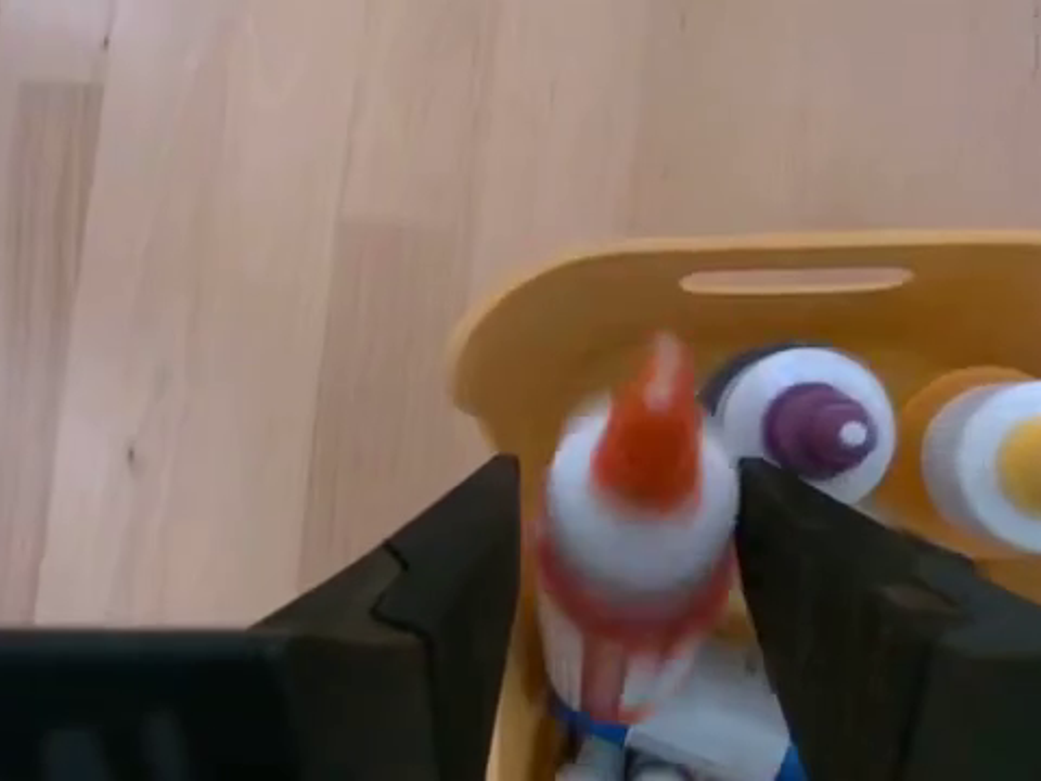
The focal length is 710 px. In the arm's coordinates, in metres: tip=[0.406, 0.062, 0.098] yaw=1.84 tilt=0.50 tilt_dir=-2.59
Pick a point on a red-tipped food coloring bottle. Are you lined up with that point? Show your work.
Red-tipped food coloring bottle: pixel (636, 489)
Where the gripper would land: (621, 508)
Gap right in the picture ~ 0.003 m
Gap up in the picture ~ 0.003 m
Picture right, in the arm's axes = (cos(yaw), sin(yaw)) = (cos(1.84), sin(1.84)) = (-0.266, 0.964)
Picture up, in the arm's axes = (-sin(yaw), cos(yaw)) = (-0.964, -0.266)
Move = gap right * picture right + gap up * picture up = 0.003 * (-0.266, 0.964) + 0.003 * (-0.964, -0.266) = (-0.004, 0.002) m
Target = tip + move = (0.406, 0.062) + (-0.004, 0.002) = (0.402, 0.064) m
Distance to move = sqrt((-0.004)**2 + 0.002**2) = 0.004 m
Lined up (within 0.02 m)? 0.004 < 0.02, so yes
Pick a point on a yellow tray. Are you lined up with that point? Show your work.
Yellow tray: pixel (510, 326)
Where the gripper would land: (621, 508)
Gap right in the picture ~ -0.026 m
Gap up in the picture ~ 0.037 m
Picture right, in the arm's axes = (cos(yaw), sin(yaw)) = (cos(1.84), sin(1.84)) = (-0.266, 0.964)
Picture up, in the arm's axes = (-sin(yaw), cos(yaw)) = (-0.964, -0.266)
Move = gap right * picture right + gap up * picture up = -0.026 * (-0.266, 0.964) + 0.037 * (-0.964, -0.266) = (-0.029, -0.035) m
Target = tip + move = (0.406, 0.062) + (-0.029, -0.035) = (0.377, 0.027) m
Distance to move = sqrt((-0.029)**2 + (-0.035)**2) = 0.045 m
Lined up (within 0.02 m)? 0.045 >= 0.02, so no
